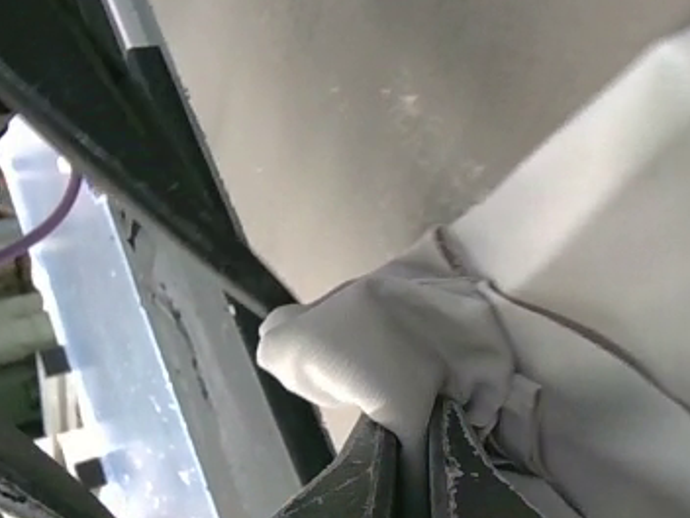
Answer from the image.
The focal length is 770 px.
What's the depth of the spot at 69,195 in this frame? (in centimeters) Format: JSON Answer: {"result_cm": 45}
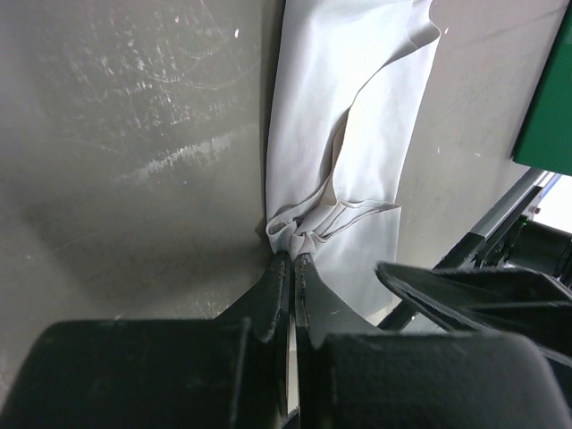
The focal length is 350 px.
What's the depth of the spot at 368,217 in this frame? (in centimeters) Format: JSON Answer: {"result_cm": 17}
